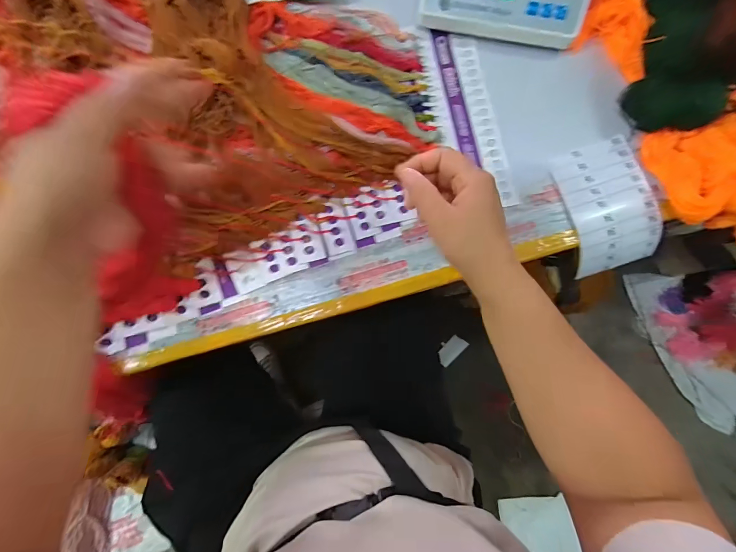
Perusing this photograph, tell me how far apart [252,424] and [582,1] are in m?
0.769

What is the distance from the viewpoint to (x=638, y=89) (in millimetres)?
396

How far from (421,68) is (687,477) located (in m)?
0.464

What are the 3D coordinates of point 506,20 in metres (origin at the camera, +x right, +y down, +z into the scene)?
(0.164, -0.302, 0.403)

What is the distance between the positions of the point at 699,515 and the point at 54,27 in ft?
2.216

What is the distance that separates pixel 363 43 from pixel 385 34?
32mm

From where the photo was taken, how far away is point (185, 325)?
1.213ft

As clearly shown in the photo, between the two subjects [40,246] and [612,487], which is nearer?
[40,246]

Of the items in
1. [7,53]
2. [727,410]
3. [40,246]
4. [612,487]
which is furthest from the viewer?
[727,410]

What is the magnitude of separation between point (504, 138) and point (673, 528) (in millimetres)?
378

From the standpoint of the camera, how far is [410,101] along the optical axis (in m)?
0.405

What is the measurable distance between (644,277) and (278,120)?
104.0 cm

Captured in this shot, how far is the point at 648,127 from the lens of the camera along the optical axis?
0.394 metres

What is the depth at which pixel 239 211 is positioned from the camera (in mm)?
374

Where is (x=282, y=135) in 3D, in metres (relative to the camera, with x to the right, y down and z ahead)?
(-0.092, -0.152, 0.370)

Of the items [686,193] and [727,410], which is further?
[727,410]

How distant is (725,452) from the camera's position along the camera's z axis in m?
0.911

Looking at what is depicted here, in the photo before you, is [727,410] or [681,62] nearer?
[681,62]

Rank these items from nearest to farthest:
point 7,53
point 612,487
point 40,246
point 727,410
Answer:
1. point 40,246
2. point 612,487
3. point 7,53
4. point 727,410

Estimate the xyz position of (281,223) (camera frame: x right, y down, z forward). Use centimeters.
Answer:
(-9.7, -5.8, 38.3)

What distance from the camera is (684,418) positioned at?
950 mm

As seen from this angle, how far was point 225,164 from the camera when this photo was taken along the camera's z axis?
0.371 metres

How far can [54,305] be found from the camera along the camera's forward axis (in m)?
0.207
